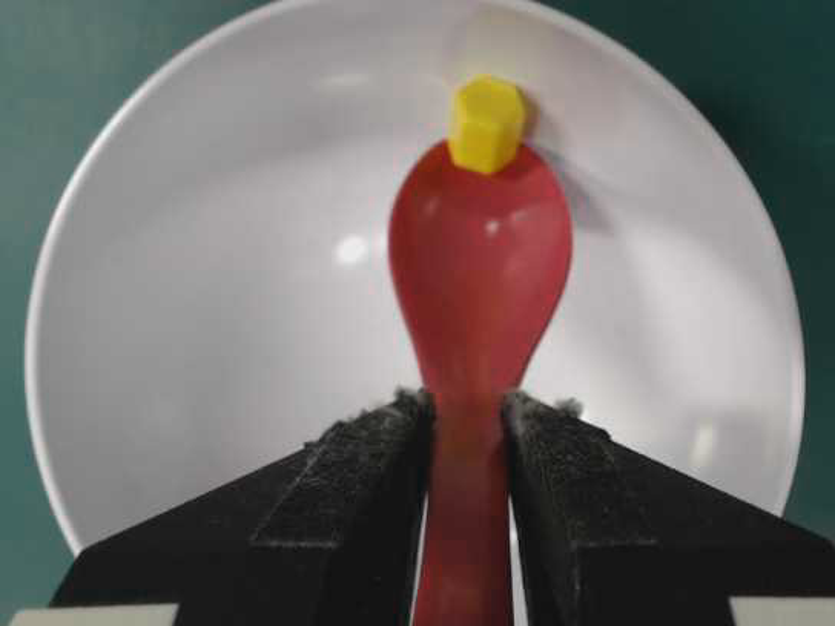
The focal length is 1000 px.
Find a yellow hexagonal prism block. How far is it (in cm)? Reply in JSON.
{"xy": [488, 111], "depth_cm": 19.8}
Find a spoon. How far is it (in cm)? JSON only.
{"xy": [479, 244], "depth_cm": 19.1}
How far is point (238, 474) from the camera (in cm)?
24.2
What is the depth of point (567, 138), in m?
0.22
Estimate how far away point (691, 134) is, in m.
0.19
